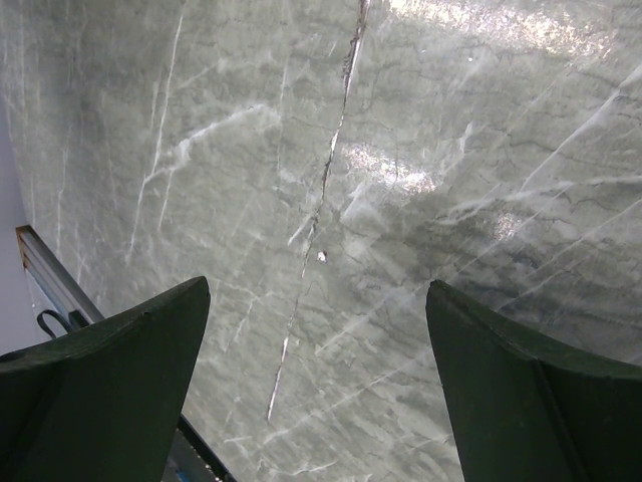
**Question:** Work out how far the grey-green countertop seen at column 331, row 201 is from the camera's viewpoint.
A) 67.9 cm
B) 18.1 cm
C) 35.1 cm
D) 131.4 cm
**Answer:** B)

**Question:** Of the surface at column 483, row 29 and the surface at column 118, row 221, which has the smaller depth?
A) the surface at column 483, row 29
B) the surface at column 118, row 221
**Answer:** A)

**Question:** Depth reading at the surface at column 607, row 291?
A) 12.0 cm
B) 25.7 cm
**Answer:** A)

